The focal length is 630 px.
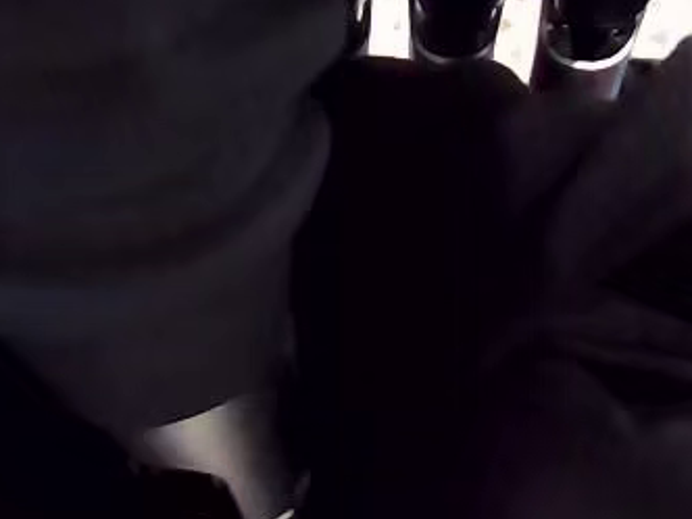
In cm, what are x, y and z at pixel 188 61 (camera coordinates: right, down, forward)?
(-1.3, -1.6, 5.5)

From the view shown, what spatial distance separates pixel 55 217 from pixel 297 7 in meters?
0.03

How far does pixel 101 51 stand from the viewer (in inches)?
2.02

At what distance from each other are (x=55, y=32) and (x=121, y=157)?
12 mm

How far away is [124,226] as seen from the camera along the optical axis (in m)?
0.06

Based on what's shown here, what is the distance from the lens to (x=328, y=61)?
0.213ft

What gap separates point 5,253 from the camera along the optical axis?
66 millimetres

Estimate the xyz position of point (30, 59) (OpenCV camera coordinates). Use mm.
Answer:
(-23, -15, 51)

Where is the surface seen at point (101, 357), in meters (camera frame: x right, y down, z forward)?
(-0.026, 0.010, 0.071)

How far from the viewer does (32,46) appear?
5.0cm

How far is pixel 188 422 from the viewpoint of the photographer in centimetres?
7.6

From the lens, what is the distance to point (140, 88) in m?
0.05

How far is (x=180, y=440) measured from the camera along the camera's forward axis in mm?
77

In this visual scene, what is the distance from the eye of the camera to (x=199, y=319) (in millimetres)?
69

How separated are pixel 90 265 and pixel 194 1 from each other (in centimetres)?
2.9
